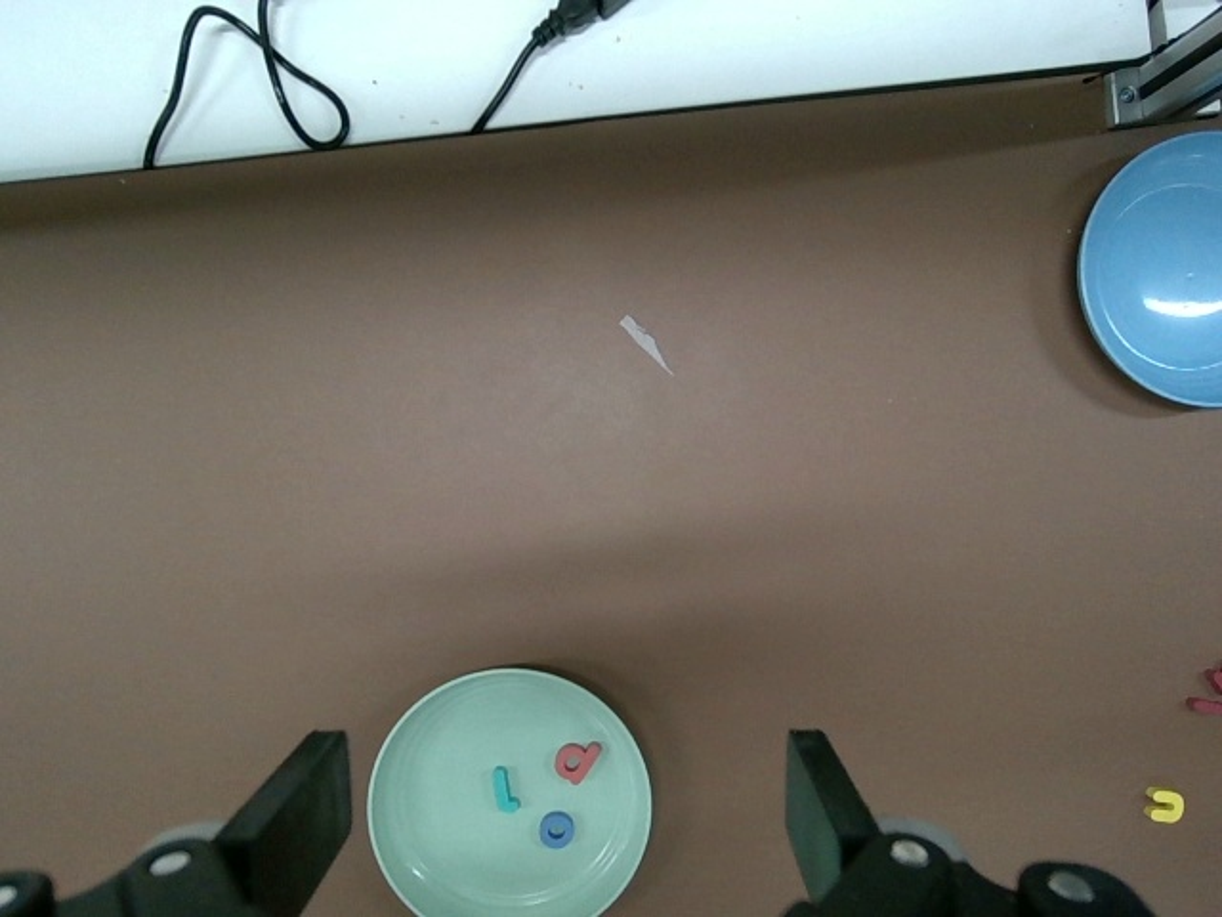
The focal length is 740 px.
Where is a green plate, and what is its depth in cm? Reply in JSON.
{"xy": [468, 784], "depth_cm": 53.1}
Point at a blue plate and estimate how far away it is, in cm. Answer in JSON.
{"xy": [1152, 239], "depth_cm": 54.9}
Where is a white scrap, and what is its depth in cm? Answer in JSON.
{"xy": [631, 325], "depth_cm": 54.1}
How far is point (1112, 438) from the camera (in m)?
0.552
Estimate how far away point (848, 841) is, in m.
0.113
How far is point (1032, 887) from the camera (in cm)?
9.6
